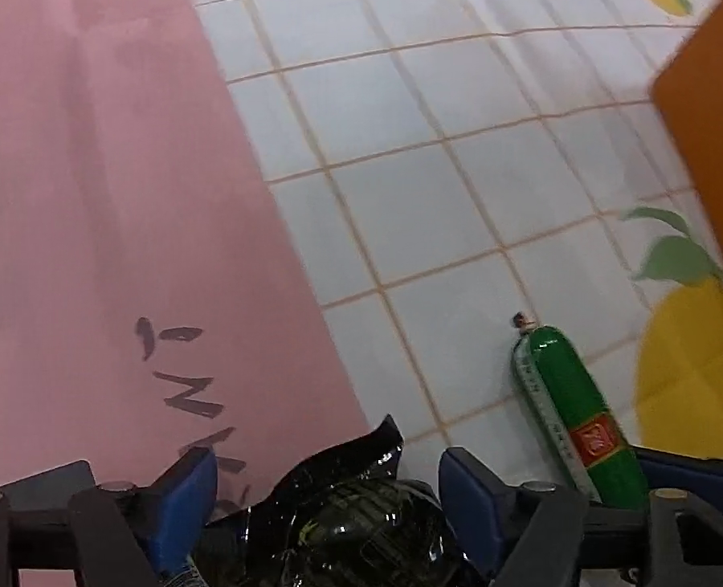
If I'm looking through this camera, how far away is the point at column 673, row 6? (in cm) 30.8
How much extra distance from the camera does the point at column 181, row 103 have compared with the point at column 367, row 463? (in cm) 6.8
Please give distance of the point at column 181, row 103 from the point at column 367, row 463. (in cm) 14.7
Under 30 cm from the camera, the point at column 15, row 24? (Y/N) Y
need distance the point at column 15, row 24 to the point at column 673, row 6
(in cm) 36.4
